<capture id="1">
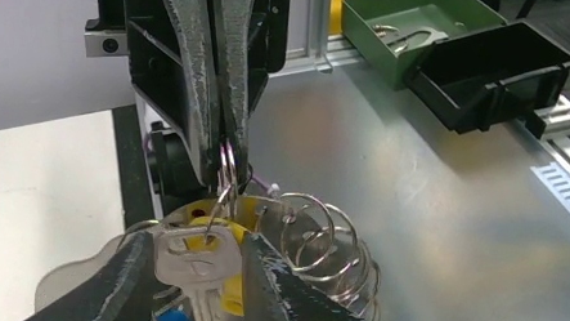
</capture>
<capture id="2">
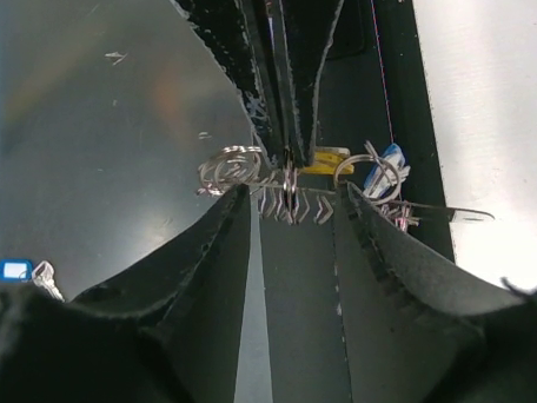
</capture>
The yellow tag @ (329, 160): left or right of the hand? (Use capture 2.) right
